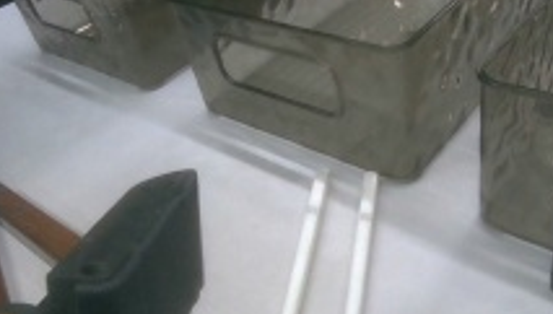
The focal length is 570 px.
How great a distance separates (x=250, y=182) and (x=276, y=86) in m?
0.070

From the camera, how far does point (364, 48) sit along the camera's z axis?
23.2cm

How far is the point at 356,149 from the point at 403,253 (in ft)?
0.200

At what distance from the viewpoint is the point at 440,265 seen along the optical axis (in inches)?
9.15

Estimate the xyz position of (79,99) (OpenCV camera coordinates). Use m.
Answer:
(-0.135, -0.039, 0.405)

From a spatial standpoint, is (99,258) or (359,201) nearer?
(99,258)

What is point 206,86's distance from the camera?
34.3 cm

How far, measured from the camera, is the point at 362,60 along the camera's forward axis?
0.237m

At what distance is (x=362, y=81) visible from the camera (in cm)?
24.5

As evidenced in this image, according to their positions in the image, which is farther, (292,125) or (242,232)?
(292,125)

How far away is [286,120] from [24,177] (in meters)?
0.161

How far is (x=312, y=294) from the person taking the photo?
23.5 centimetres

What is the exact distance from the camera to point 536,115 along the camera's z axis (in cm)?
18.8

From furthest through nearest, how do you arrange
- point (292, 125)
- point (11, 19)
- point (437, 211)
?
point (11, 19) → point (292, 125) → point (437, 211)

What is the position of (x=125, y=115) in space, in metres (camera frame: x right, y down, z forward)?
(-0.097, -0.027, 0.377)

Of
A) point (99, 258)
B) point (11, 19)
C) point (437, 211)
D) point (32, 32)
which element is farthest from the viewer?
point (11, 19)

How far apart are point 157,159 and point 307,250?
12.1cm

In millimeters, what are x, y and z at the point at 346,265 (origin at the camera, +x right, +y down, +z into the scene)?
(31, 48, 244)

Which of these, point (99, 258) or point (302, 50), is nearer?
point (99, 258)

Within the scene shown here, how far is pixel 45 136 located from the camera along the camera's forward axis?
376 mm

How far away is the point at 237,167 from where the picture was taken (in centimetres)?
31.2

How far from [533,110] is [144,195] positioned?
0.149m

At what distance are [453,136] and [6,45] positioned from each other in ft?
1.287
